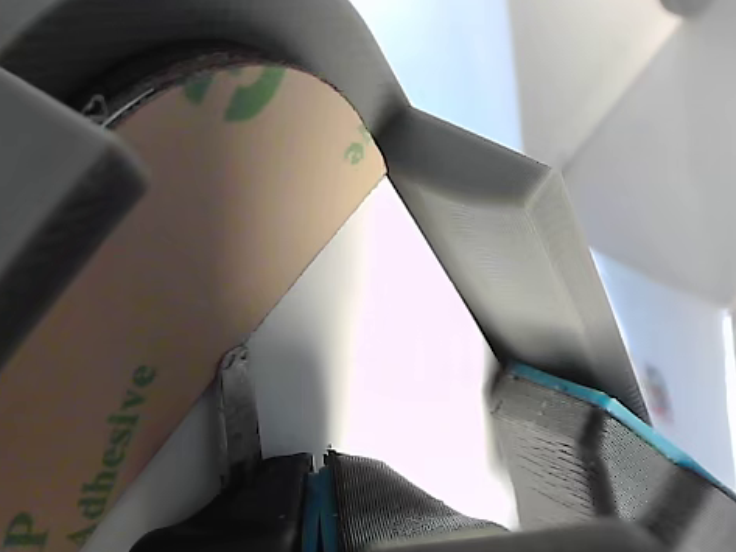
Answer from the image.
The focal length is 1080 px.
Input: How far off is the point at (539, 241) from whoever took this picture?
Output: approximately 11.6 centimeters
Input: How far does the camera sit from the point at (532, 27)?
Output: approximately 29.0 centimeters
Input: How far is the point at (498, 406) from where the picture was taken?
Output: approximately 14.9 centimeters
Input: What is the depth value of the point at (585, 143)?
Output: approximately 33.4 centimeters
